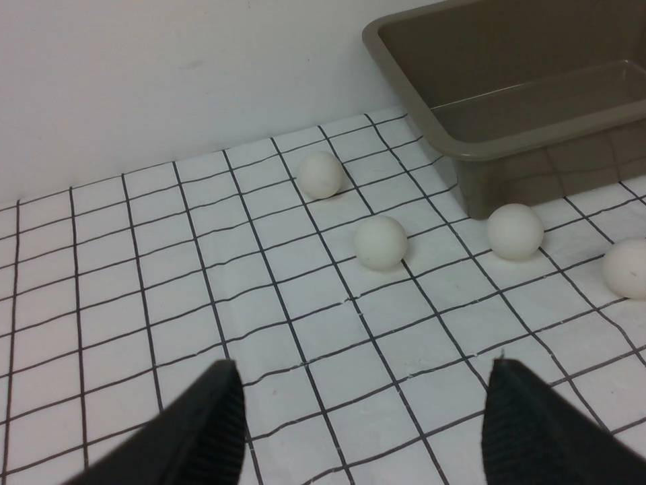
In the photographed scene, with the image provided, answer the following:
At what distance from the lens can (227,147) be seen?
1.951 ft

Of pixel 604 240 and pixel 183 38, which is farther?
pixel 183 38

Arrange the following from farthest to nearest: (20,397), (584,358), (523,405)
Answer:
(20,397), (584,358), (523,405)

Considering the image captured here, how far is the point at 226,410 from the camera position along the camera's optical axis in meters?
0.102

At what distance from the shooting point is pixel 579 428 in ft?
0.285

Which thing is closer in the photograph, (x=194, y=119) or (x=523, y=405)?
(x=523, y=405)

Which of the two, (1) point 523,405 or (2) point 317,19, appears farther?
(2) point 317,19

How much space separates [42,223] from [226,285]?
197 millimetres

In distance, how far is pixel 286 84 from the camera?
56.7cm

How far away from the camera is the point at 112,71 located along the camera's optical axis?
51.9 centimetres

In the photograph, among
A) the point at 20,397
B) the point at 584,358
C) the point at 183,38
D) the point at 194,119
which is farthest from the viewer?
the point at 194,119

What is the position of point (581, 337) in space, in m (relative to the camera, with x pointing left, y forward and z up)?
(-0.168, 0.389, -0.062)

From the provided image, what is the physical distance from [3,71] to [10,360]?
22.9 centimetres

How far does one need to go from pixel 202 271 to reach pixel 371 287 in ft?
0.442

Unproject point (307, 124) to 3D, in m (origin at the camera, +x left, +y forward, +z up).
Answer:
(0.015, 0.601, 0.116)

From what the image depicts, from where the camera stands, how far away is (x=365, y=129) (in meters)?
0.590

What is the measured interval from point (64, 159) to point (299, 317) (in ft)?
0.919

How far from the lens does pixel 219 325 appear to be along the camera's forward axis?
43.7 cm

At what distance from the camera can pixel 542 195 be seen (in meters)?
0.461

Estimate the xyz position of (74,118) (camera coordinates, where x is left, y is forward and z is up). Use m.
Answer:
(0.213, 0.537, 0.107)

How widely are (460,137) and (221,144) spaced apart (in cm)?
22.7

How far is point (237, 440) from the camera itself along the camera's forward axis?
0.110 meters

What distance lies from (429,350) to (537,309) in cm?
8.2
